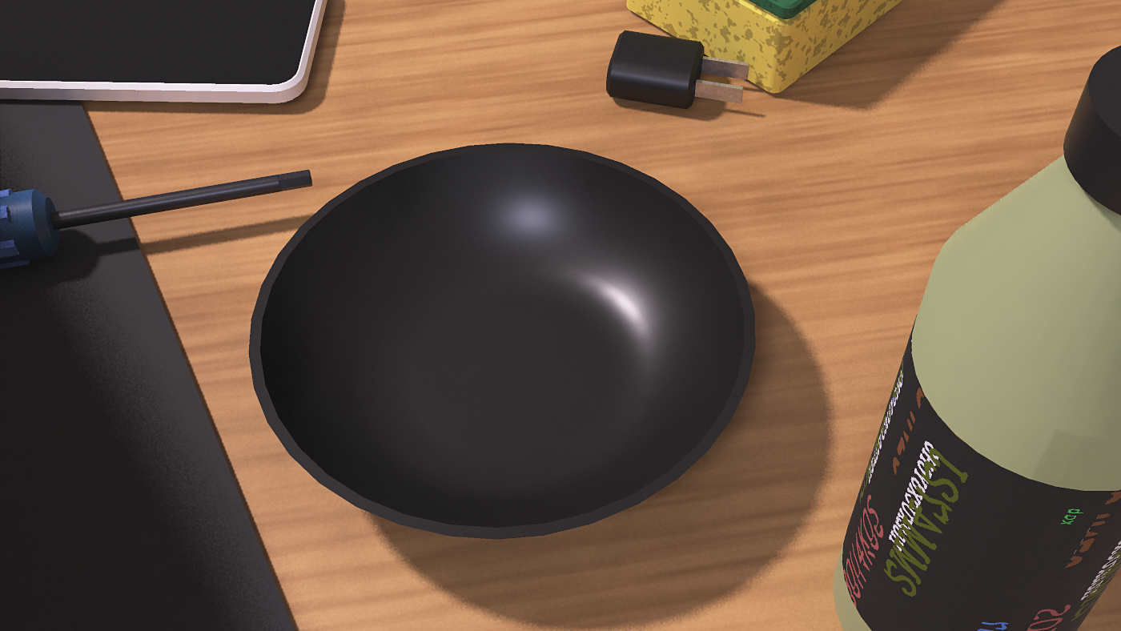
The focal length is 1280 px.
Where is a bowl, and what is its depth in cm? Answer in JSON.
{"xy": [502, 340], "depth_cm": 37.2}
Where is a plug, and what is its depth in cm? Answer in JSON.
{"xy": [668, 71], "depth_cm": 43.1}
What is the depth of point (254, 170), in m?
0.424
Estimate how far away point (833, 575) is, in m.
0.328
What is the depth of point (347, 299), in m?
0.371
